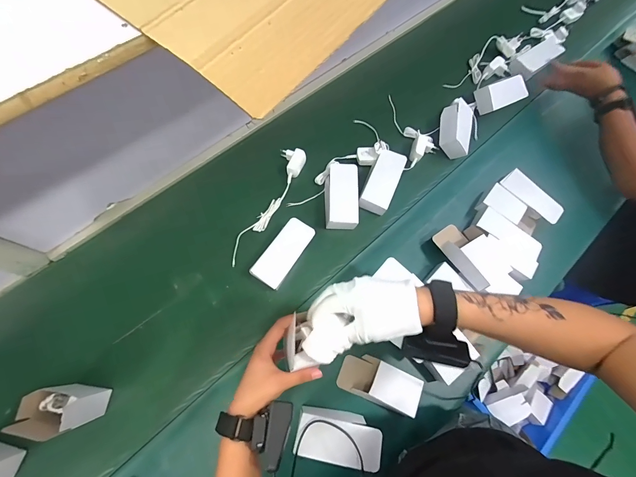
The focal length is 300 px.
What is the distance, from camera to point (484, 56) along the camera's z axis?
34.76 inches

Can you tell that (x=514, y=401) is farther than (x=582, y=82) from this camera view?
Yes

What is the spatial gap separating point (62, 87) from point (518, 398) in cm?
126.9

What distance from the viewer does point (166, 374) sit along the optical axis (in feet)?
1.931

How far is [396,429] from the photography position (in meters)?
0.559

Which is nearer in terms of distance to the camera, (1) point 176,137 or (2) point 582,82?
(1) point 176,137

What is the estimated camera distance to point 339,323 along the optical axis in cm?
36.3

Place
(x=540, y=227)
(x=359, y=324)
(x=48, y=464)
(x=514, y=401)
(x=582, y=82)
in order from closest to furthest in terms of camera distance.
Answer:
(x=359, y=324), (x=48, y=464), (x=540, y=227), (x=582, y=82), (x=514, y=401)

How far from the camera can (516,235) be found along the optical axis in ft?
2.176

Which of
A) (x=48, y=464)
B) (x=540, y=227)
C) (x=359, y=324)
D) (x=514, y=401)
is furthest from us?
(x=514, y=401)

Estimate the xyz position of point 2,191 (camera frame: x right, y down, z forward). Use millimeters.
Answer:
(-525, -78, 507)

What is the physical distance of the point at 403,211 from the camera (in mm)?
720

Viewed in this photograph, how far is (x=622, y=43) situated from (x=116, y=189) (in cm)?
152.3

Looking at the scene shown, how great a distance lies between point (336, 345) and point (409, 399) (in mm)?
282

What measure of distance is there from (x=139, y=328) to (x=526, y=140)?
1056mm

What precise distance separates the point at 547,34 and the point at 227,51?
1154 millimetres

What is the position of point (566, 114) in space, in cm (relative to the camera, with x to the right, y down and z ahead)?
(68.9, -34.4, 84.4)

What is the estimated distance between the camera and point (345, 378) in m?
0.592

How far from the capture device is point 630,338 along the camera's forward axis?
290 mm

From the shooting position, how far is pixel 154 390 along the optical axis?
1.885 ft

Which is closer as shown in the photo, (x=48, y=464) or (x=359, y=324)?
(x=359, y=324)

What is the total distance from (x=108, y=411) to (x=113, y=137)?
20.29 inches

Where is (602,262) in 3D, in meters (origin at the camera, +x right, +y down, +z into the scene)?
(0.928, 0.077, 0.992)
